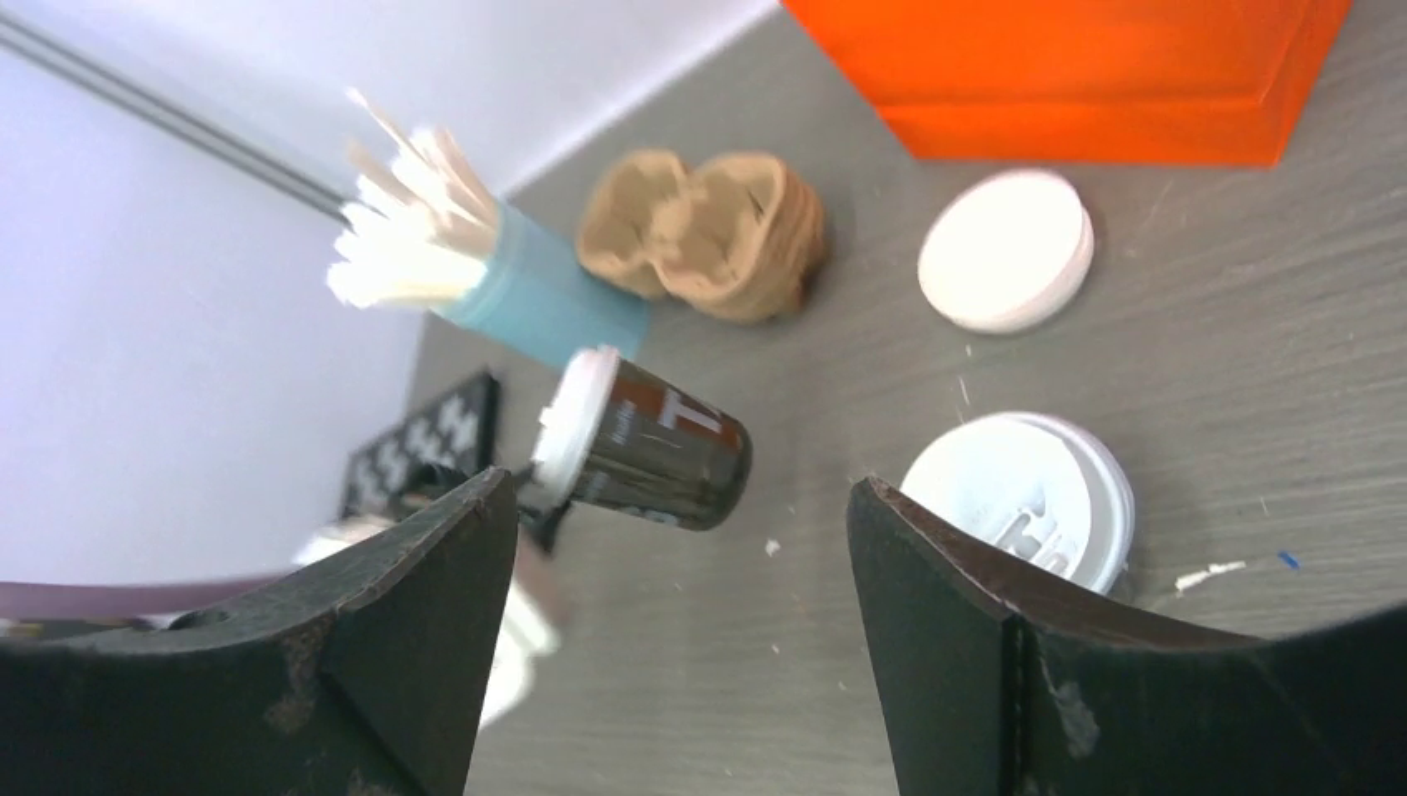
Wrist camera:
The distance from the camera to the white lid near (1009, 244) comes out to 388 mm.
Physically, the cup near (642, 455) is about 114 mm in length.
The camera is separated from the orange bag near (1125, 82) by 333 mm.
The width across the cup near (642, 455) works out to 71 mm.
